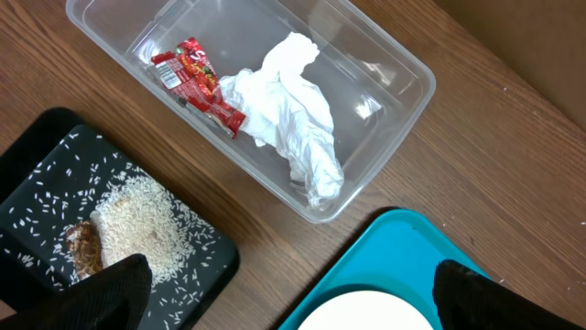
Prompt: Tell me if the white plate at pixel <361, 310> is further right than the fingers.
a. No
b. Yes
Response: b

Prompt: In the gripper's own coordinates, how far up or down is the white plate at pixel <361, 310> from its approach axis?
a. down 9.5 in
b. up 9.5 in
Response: a

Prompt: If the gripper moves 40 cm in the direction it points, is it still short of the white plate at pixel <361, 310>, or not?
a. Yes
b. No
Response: b

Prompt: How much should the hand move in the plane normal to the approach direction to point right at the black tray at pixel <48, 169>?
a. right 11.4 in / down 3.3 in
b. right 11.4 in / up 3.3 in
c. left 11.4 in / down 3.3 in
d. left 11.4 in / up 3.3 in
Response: c

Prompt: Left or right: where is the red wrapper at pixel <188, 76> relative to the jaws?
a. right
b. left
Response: b

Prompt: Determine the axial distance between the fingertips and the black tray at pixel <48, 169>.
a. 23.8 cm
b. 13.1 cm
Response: a

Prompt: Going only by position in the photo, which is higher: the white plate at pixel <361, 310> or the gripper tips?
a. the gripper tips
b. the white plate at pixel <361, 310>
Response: a

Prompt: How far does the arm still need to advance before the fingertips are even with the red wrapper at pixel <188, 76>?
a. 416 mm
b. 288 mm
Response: b

